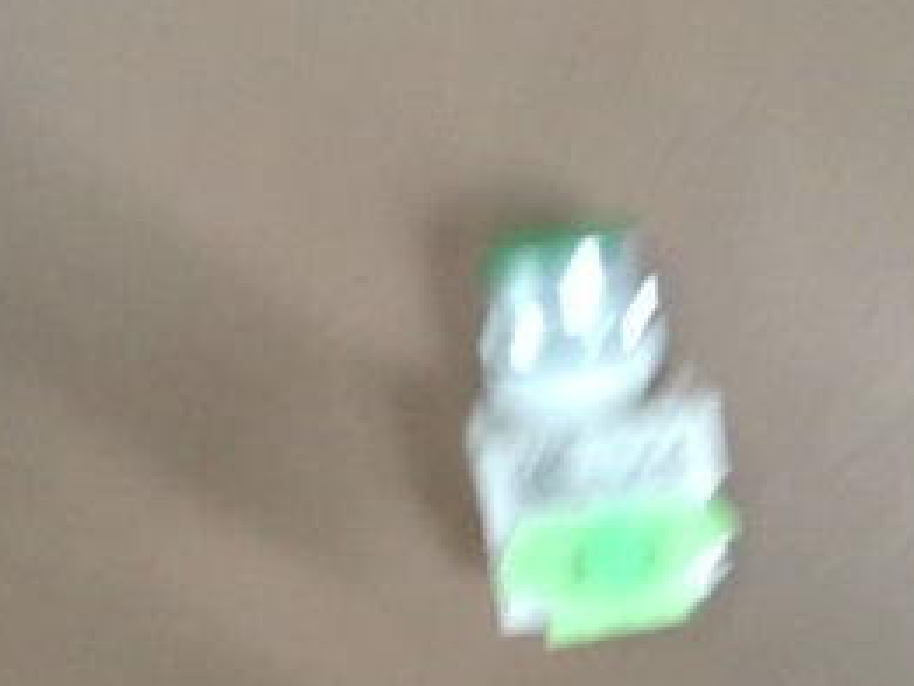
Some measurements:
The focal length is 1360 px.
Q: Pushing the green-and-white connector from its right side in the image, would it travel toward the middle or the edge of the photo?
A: the middle
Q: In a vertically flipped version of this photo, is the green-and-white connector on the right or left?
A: right
